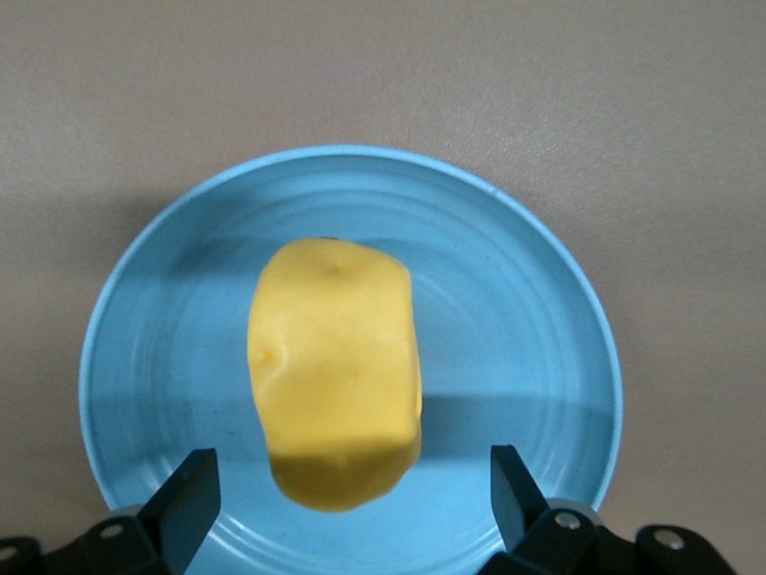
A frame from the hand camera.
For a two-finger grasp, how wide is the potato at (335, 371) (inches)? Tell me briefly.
My estimate is 2in.

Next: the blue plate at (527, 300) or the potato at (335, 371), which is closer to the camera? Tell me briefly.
The potato, I think.

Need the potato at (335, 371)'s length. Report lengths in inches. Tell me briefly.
It measures roughly 3in.

